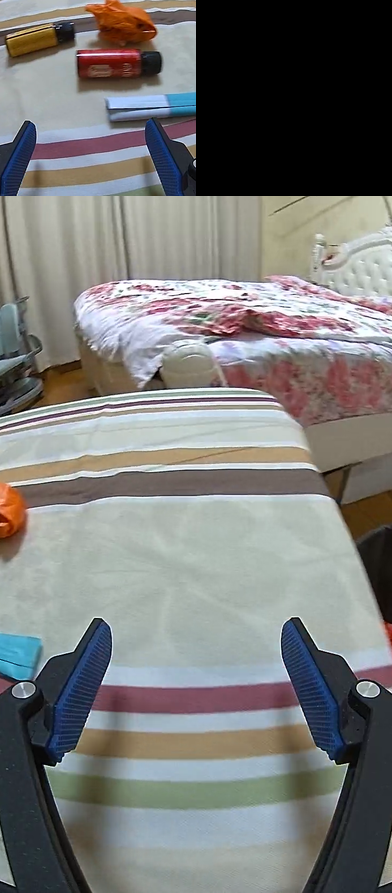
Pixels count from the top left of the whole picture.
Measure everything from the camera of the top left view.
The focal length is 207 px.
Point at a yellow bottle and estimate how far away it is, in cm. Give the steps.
Pixel: (38, 39)
Edge pixels: (6, 47), (74, 29)
Apparent size = √((74 − 6)² + (47 − 29)²) = 70 px
Actual size ≈ 7.0 cm
Distance = focal length × actual size ÷ apparent size = 207 × 7.0 ÷ 70 = 20.7 cm
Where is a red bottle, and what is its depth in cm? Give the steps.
Pixel: (117, 63)
Edge pixels: (76, 64), (162, 62)
Apparent size = √((162 − 76)² + (64 − 62)²) = 86 px
Actual size ≈ 7.0 cm
Distance = focal length × actual size ÷ apparent size = 207 × 7.0 ÷ 86 = 16.8 cm
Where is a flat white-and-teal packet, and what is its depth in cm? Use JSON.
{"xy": [164, 107], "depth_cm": 14.2}
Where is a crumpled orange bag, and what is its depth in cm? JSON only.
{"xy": [124, 21], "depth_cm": 17.8}
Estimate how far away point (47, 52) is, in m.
0.204
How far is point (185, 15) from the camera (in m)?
0.241
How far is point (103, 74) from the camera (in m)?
0.165
